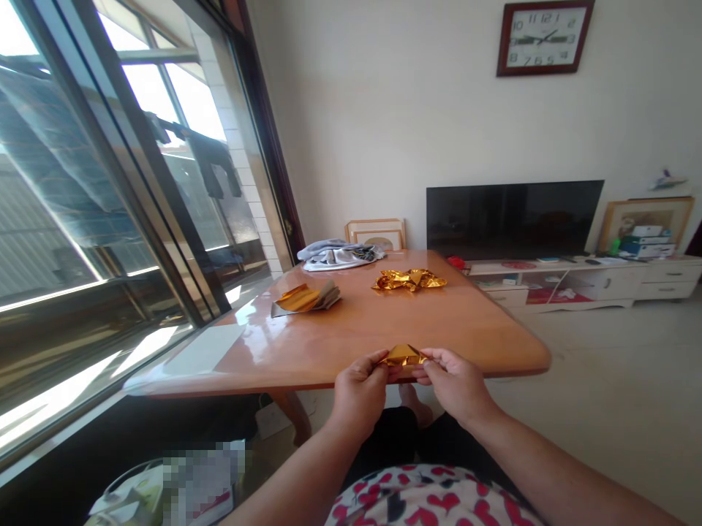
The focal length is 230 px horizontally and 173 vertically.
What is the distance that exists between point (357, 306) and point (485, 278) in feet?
4.387

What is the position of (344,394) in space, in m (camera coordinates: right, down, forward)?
(-0.007, 0.229, 0.303)

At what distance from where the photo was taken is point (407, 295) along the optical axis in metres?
0.769

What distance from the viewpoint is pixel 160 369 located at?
44.98 inches

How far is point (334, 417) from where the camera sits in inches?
10.98

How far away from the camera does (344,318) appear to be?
0.640 m

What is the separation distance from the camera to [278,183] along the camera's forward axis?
163.4 centimetres

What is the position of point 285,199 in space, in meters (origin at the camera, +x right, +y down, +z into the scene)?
(-0.424, -0.572, 1.710)

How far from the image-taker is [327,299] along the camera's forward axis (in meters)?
0.707

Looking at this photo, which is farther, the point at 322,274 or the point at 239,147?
the point at 239,147

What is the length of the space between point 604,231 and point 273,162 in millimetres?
2697

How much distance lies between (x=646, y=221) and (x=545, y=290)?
1.160 meters

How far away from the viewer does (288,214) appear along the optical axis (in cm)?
174.2

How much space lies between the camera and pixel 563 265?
155.1 centimetres

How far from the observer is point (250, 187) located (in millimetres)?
1764

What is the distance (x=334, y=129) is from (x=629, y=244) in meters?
2.587

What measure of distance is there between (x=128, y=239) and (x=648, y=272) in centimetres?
398.9

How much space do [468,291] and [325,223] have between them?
1500mm

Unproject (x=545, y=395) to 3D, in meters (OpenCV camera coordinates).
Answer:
(0.798, 0.730, 0.809)
